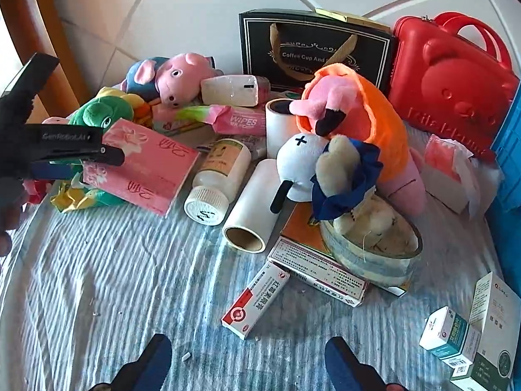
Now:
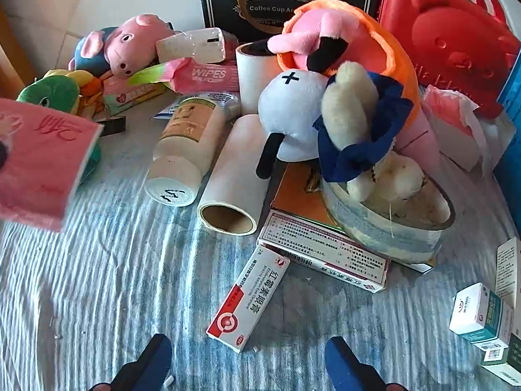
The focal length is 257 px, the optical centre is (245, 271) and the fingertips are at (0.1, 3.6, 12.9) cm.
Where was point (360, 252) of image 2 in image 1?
[344, 274]
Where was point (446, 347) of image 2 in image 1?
[415, 359]
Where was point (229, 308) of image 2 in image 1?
[240, 304]
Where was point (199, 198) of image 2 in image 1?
[225, 220]
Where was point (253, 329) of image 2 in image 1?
[256, 322]
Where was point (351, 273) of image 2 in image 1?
[335, 289]
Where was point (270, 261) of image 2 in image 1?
[275, 274]
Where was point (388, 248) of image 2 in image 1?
[365, 272]
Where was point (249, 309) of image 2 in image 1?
[255, 306]
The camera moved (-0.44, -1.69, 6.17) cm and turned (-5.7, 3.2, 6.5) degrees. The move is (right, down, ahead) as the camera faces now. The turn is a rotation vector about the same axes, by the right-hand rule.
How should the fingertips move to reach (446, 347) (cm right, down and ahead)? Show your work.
Match in image 1: (415, 359)
Lens distortion: too large to triangulate
Depth by eye ≈ 16.3 cm
Right of the camera ≈ 17.3 cm
Down from the camera ≈ 6.6 cm
Offset = (right, down, depth) - fingertips = (17.3, 6.6, 16.3) - (0.1, 3.6, 12.9) = (17.2, 3.0, 3.4) cm
Between the fingers? no
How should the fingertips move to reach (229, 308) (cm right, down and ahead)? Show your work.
Match in image 1: (240, 304)
Lens distortion: small
Without the rotation = (240, 304) rotated by (5.7, -3.2, -6.5) degrees = (228, 280)
Shift in y = 280 - 308 = -28 px
Pixels from centre = 280 - 271 = 9 px
Depth = (focal length · move down - pixels from centre · move ahead) / shift = (257 · (-1.69) - 9 · 6.17) / (-28) = (-434.33 - 55.53) / (-28) = -489.86 / (-28) = 17.5 cm
Right of the camera = (x - centre x) · depth / focal length = (229 - 245) · 17.5 / 257 = -1.1 cm
Down from the camera = (y - centre y) · depth / focal length = (308 - 271) · 17.5 / 257 = 2.5 cm
Offset = (right, down, depth) - fingertips = (-1.1, 2.5, 17.5) - (0.1, 3.6, 12.9) = (-1.2, -1.1, 4.6) cm
Between the fingers? no
